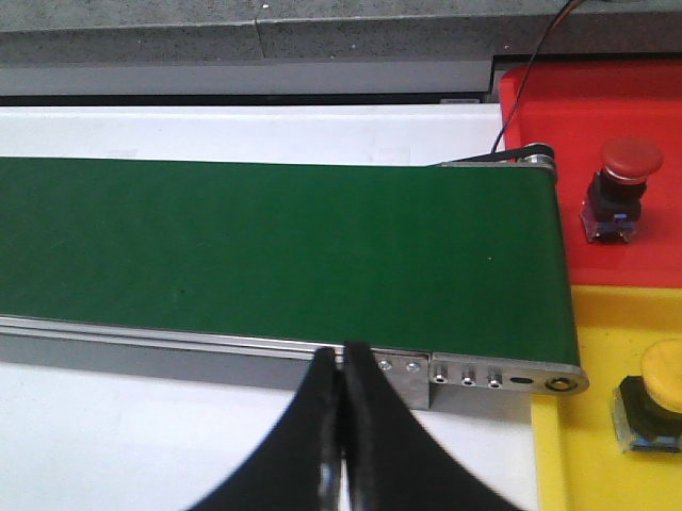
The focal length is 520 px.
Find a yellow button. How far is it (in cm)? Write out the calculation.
Location: (662, 359)
Edge pixels: (661, 341), (661, 406)
Span in the image = 406 - 341 = 65 px
Physical span ≈ 3.2 cm
Distance = focal length · physical span / span in the image = 520 · 3.2 / 65 = 25.6 cm
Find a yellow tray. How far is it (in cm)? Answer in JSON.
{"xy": [586, 474], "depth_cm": 30.0}
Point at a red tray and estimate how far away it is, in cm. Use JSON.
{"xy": [577, 105], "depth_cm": 50.2}
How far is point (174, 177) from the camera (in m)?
0.402
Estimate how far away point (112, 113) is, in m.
0.596
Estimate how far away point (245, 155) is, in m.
0.521
